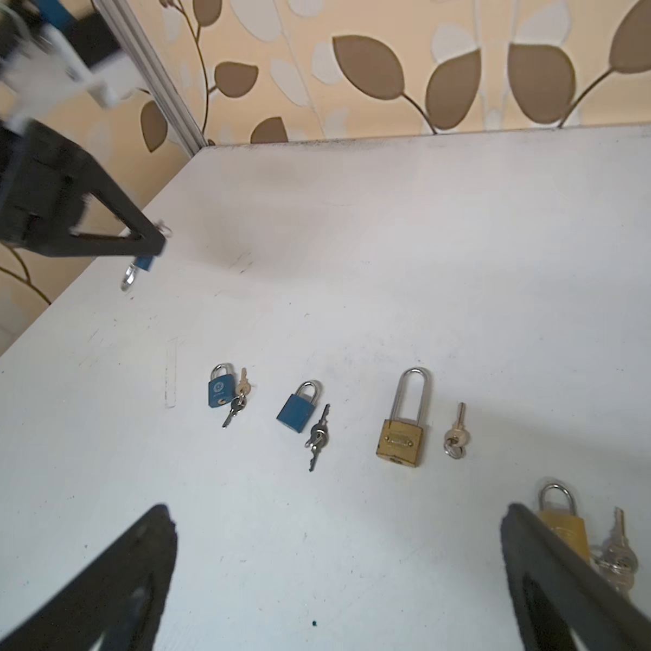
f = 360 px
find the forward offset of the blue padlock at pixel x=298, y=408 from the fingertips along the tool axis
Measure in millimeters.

183 millimeters.

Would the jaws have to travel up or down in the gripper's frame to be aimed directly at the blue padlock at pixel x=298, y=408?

Down.

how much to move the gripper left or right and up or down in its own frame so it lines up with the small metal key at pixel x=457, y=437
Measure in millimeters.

Right: 88 millimeters; down: 104 millimeters.

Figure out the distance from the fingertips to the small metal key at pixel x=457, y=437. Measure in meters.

0.193 meters.

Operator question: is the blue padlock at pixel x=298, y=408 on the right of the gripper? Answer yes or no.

No.

